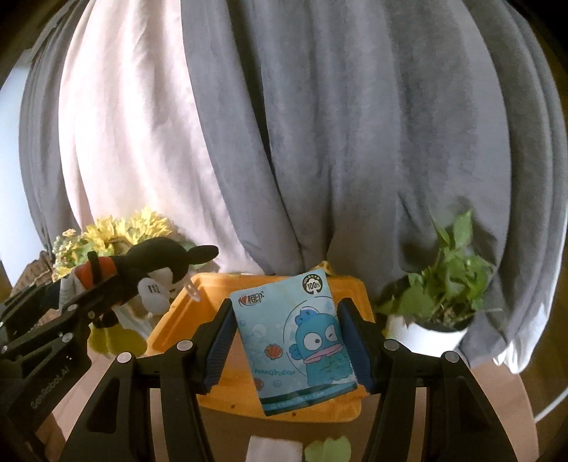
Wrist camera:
Input: Less than 50 cm from the camera: is that where the potted green plant at (x=440, y=284) is? True or false?
Output: True
Input: How far away does the orange bin at (x=178, y=320) sit from the point where this was shot?
Output: Roughly 28.3 cm
Input: Which is nearest the camera out of the spot at pixel (x=434, y=144) and the blue tissue pack at (x=295, y=338)?
Output: The blue tissue pack at (x=295, y=338)
